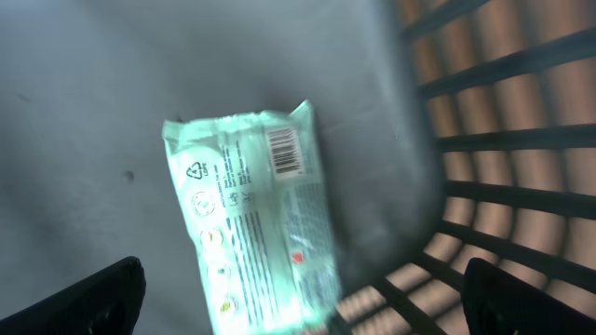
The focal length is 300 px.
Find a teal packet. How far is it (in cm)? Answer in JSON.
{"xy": [245, 162], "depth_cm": 16.4}
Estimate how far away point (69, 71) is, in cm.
16.5
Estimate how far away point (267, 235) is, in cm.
16.5
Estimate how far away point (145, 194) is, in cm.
17.5
